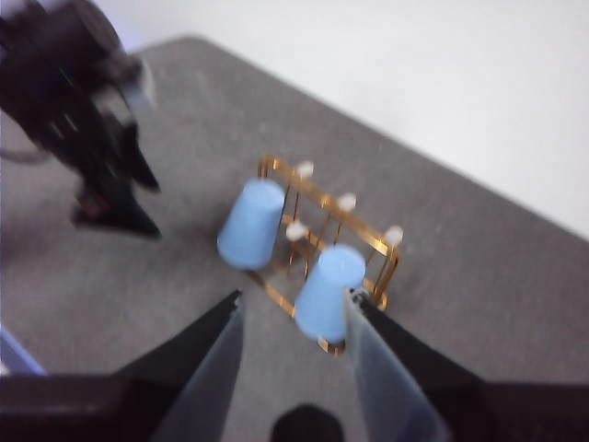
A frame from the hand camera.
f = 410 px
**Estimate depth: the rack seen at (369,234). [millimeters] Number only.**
485

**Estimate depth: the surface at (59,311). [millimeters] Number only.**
538

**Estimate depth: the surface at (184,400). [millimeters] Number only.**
76

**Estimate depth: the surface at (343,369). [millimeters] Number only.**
546

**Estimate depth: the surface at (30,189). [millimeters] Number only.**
665

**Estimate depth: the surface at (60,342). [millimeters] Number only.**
512

